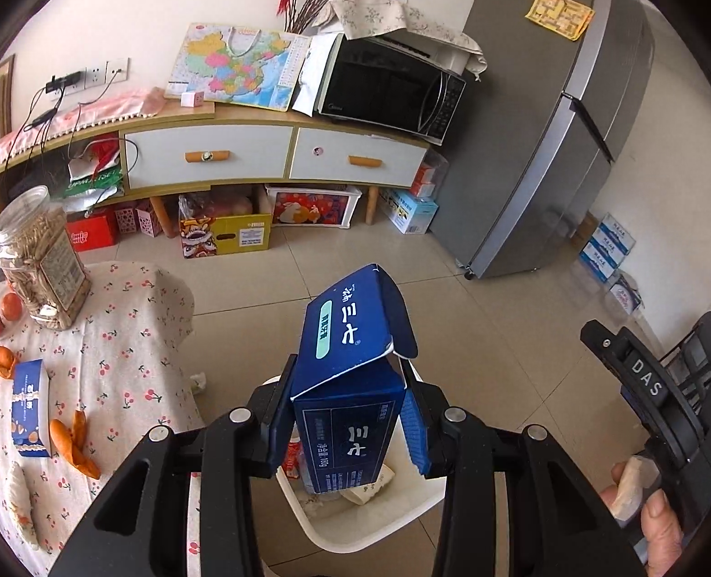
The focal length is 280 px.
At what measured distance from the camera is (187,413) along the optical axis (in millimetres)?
221

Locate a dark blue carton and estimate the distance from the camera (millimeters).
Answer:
[349, 393], 87 millimeters

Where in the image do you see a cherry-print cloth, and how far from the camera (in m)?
(122, 357), 0.212 m

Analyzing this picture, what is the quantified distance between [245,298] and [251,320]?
0.074 meters

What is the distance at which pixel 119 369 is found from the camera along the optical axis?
0.201 meters

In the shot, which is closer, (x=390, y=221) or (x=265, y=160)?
(x=265, y=160)

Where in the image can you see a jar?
[40, 257]

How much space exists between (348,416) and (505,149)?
102.2 cm

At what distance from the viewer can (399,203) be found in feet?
3.764

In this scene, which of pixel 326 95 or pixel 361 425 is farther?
pixel 326 95

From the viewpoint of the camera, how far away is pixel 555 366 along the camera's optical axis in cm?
86.2

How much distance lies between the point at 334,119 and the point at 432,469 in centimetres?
88.2

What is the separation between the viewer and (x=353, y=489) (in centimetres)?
38.2

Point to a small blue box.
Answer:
[31,411]

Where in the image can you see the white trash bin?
(368, 536)

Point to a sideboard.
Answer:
[272, 152]

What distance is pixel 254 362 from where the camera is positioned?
59.1 cm

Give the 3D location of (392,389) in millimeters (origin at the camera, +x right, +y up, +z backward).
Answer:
(13, -34, -90)

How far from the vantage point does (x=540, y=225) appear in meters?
0.936

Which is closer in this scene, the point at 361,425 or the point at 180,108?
the point at 361,425

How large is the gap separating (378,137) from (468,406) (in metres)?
0.834

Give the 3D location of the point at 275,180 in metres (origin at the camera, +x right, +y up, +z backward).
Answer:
(-0.239, 0.326, -0.779)

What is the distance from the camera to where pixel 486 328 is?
2.943ft
